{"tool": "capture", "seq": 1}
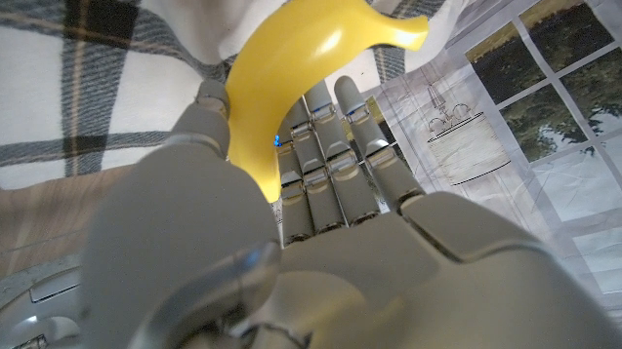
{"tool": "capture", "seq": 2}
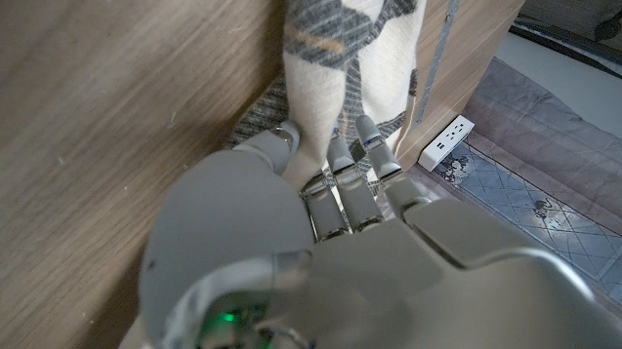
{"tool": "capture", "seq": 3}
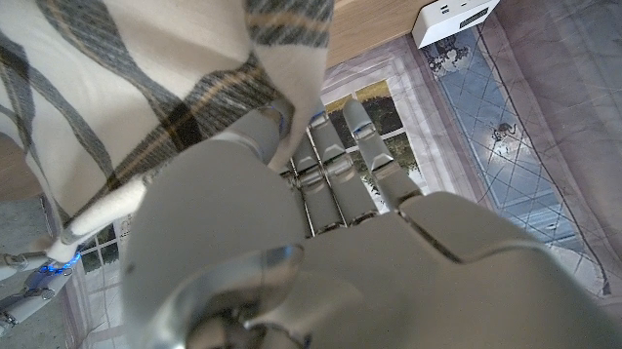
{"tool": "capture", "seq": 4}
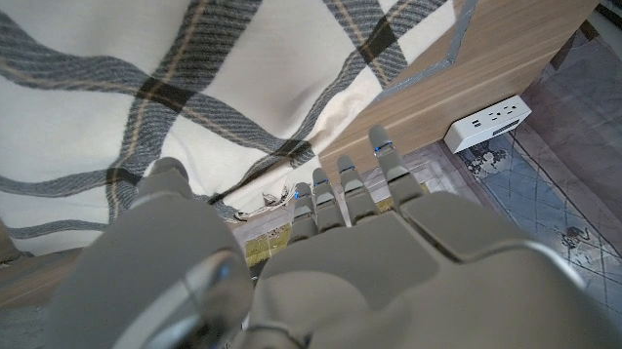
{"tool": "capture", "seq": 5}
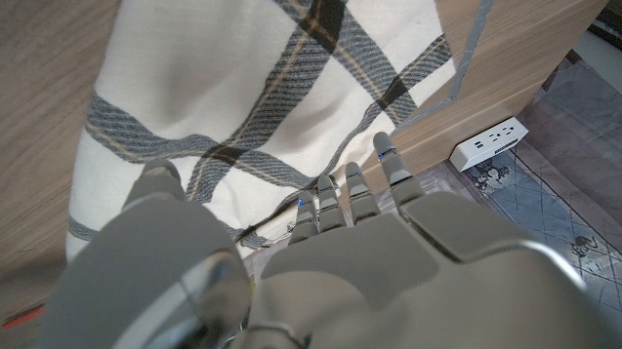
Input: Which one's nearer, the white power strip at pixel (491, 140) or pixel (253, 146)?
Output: pixel (253, 146)
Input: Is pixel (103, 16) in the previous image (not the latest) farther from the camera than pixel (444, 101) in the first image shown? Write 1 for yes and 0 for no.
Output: 0
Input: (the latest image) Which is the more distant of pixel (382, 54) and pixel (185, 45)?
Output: pixel (382, 54)
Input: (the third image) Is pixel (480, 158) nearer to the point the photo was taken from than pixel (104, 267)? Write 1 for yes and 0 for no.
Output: 1
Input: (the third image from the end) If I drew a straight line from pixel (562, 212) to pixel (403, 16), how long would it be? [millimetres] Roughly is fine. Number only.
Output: 470
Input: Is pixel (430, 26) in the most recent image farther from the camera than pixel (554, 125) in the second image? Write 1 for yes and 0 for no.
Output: 0
